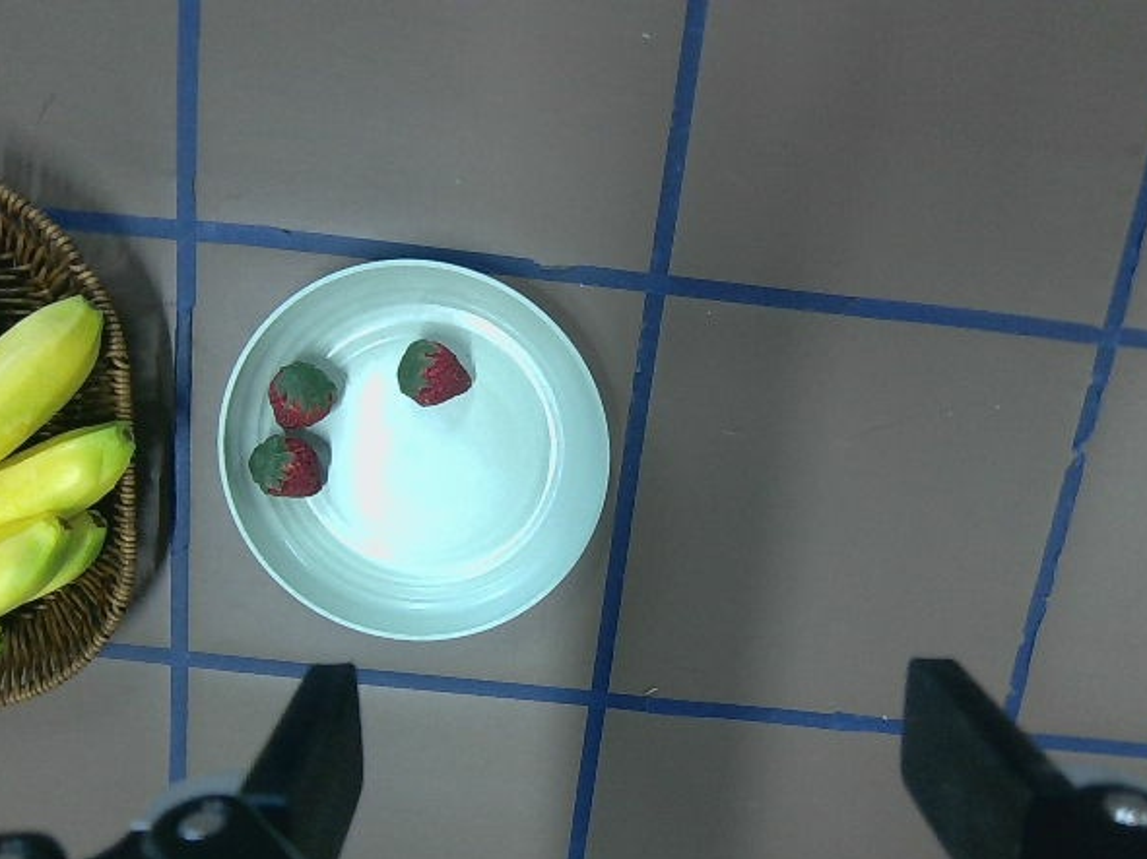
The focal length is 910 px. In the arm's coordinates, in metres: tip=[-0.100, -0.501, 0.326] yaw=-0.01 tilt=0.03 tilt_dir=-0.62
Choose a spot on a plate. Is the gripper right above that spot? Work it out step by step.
Plate: pixel (457, 509)
Going straight down, the gripper lands at: (584, 404)
Error right in the image: about -0.068 m
Error up in the image: about -0.058 m
Image right, in the arm's axes = (cos(yaw), sin(yaw)) = (cos(-0.01), sin(-0.01)) = (1.000, -0.010)
Image up, in the arm's axes = (-sin(yaw), cos(yaw)) = (0.010, 1.000)
Move = error right * image right + error up * image up = -0.068 * (1.000, -0.010) + (-0.058) * (0.010, 1.000) = (-0.069, -0.057) m
Goal = tip + move = (-0.100, -0.501) + (-0.069, -0.057) = (-0.169, -0.558) m
Length of the move = sqrt((-0.069)^2 + (-0.057)^2) = 0.089 m
Lined up (within 0.02 m)? 0.089 >= 0.02, so no
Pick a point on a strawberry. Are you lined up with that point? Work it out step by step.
Strawberry: pixel (435, 377)
Going straight down, the gripper lands at: (584, 404)
Error right in the image: about -0.073 m
Error up in the image: about 0.016 m
Image right, in the arm's axes = (cos(yaw), sin(yaw)) = (cos(-0.01), sin(-0.01)) = (1.000, -0.010)
Image up, in the arm's axes = (-sin(yaw), cos(yaw)) = (0.010, 1.000)
Move = error right * image right + error up * image up = -0.073 * (1.000, -0.010) + 0.016 * (0.010, 1.000) = (-0.073, 0.017) m
Goal = tip + move = (-0.100, -0.501) + (-0.073, 0.017) = (-0.173, -0.484) m
Length of the move = sqrt((-0.073)^2 + 0.017^2) = 0.075 m
Lined up (within 0.02 m)? 0.075 >= 0.02, so no
